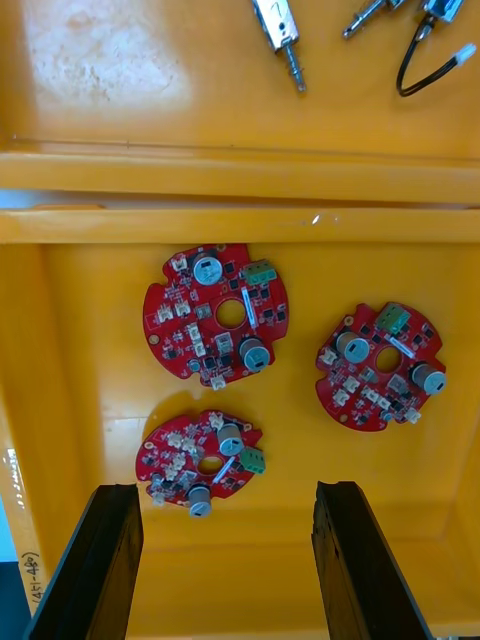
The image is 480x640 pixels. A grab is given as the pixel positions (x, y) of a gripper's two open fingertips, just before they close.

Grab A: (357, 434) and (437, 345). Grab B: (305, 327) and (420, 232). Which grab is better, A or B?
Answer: A

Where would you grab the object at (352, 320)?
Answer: [[349, 432], [448, 357]]

